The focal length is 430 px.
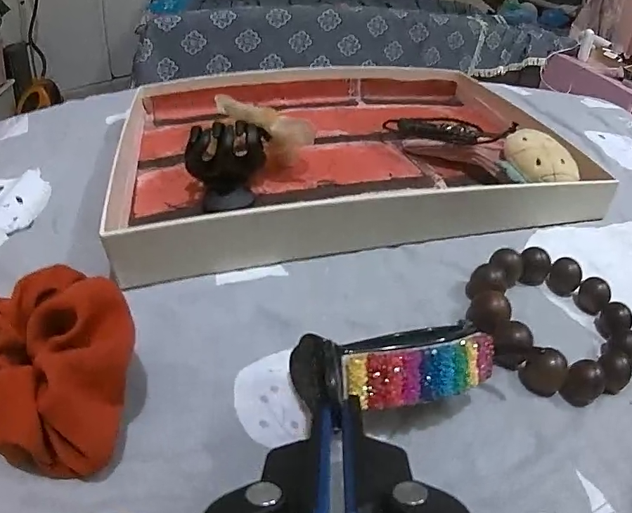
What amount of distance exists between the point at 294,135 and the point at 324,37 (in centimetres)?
130.4

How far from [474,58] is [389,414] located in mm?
1760

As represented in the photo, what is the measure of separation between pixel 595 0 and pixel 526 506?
2.725 metres

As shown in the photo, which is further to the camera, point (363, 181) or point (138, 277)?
point (363, 181)

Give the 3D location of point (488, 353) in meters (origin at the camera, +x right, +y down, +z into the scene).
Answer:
(0.060, 0.033, 0.139)

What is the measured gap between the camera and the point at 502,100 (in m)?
0.368

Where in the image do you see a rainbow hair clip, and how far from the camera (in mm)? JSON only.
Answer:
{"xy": [420, 371], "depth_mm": 130}

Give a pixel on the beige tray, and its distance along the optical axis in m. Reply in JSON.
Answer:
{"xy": [360, 243], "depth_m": 0.226}

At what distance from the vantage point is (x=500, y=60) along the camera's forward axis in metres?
1.582

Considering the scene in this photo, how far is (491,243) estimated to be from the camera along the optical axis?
24.1 centimetres

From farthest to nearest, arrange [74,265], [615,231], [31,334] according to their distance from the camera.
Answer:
[615,231] > [74,265] > [31,334]

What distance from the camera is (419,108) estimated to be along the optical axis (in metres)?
0.408

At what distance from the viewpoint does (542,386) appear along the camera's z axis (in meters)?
0.154

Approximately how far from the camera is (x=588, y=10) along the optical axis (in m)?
1.825

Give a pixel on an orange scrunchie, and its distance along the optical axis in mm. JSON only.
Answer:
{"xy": [51, 359], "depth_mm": 117}

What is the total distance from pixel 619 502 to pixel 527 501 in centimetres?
4.3

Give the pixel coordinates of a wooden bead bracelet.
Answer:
(547,317)

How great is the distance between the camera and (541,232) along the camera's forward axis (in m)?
0.254

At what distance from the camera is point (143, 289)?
0.661ft

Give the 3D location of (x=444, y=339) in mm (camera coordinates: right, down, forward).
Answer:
(43, 27, 138)
